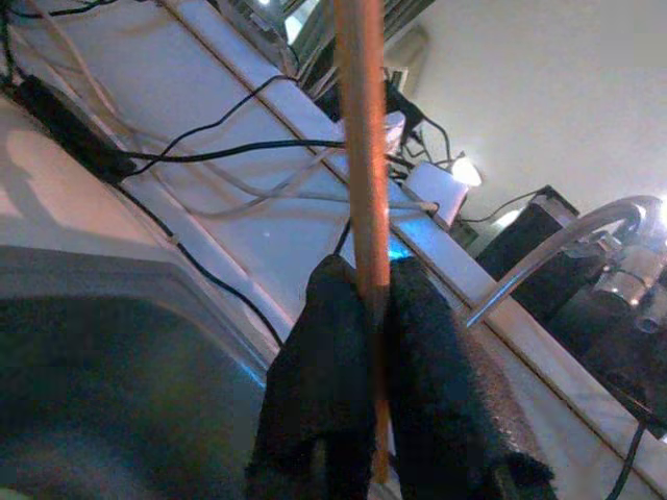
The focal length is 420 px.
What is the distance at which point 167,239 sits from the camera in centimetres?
50.2

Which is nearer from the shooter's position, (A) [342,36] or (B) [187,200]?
(A) [342,36]

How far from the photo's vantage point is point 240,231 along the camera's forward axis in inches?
20.76

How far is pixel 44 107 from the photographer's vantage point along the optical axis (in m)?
0.47

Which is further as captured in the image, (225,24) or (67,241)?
(225,24)

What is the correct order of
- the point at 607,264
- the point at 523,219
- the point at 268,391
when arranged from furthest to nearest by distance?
the point at 523,219, the point at 607,264, the point at 268,391

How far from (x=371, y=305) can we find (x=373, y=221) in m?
0.02

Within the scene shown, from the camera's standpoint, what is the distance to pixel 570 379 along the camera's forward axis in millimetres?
467

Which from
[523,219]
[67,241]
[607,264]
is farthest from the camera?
[523,219]

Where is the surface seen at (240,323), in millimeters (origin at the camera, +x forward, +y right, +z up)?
(487, -108, -89)

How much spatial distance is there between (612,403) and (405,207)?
0.31 meters

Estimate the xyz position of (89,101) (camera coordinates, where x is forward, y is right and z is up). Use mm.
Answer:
(536, -313, 186)

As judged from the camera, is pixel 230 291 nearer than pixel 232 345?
No

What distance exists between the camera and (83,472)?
1.219 ft

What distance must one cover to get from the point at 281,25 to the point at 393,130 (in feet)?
0.60

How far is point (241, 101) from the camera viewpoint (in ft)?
1.69

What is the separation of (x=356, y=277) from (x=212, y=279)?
1.501ft

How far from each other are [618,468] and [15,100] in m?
0.78

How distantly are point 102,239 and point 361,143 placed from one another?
36.5 cm

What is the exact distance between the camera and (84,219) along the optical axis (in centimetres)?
37.3

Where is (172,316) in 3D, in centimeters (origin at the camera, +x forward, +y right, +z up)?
(38.9, -14.9, -6.4)

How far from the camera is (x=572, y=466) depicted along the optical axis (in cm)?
48.2

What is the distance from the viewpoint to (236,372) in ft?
1.38
